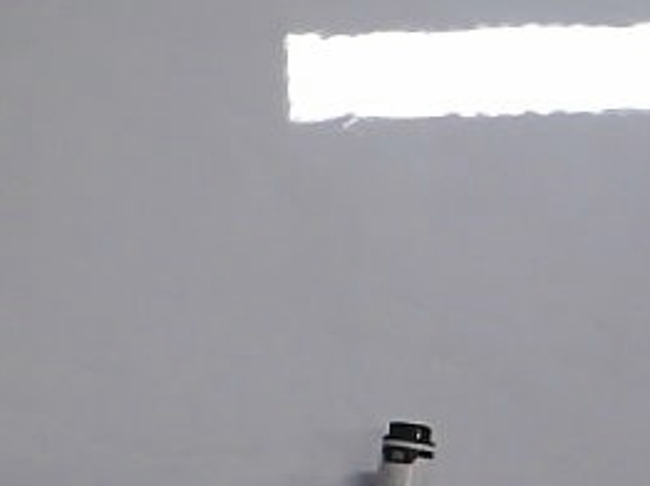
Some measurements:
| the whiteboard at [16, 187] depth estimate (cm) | 38.9 |
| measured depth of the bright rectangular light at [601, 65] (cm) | 41.7 |
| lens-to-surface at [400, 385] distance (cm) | 38.3 |
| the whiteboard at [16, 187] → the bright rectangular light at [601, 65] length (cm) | 19.8 |
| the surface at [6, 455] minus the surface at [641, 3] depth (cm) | -5.7 |
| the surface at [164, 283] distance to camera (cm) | 38.5 |
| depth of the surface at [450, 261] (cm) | 39.6 |
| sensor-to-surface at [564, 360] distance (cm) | 39.1 |
